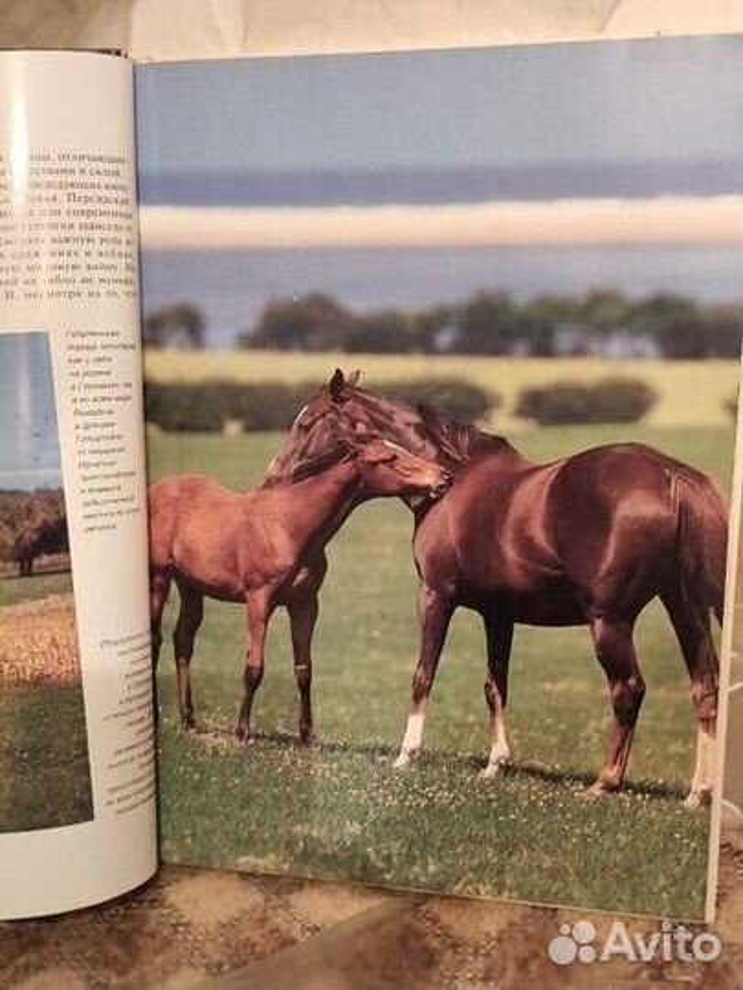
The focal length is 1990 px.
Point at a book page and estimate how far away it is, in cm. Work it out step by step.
Location: (534, 426)
Opposite edges: (439, 52), (454, 888)
Size in pixels = sqrt((454 - 439)^2 + (888 - 52)^2) = 836 px
Physical size ≈ 27.5 cm
Depth = focal length * physical size / size in pixels = 1990 * 27.5 / 836 = 65.5 cm
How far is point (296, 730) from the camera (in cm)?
67.6
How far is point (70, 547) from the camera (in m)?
0.650
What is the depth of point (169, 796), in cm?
68.7
